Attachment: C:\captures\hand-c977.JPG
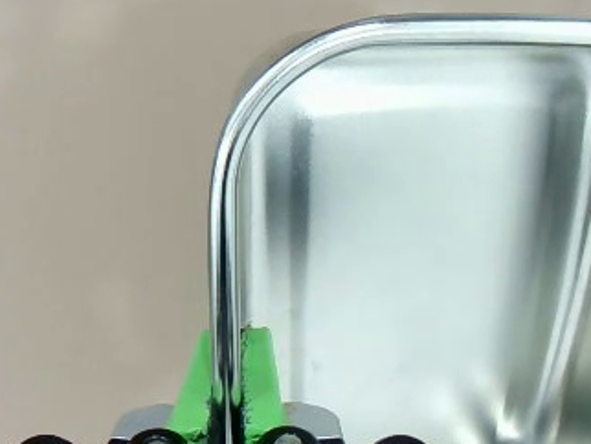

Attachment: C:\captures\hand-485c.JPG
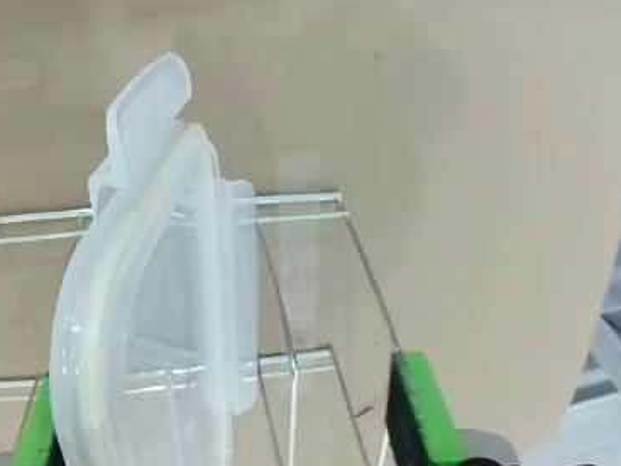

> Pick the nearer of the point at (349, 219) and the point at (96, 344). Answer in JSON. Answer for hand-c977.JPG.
{"result": "point at (349, 219)"}
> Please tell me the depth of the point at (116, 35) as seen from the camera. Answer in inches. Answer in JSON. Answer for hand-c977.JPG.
{"result_in": 12.0}
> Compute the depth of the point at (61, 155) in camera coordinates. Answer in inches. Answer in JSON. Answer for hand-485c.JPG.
{"result_in": 9.2}
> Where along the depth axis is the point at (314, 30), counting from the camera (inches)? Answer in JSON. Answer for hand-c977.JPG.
{"result_in": 12.3}
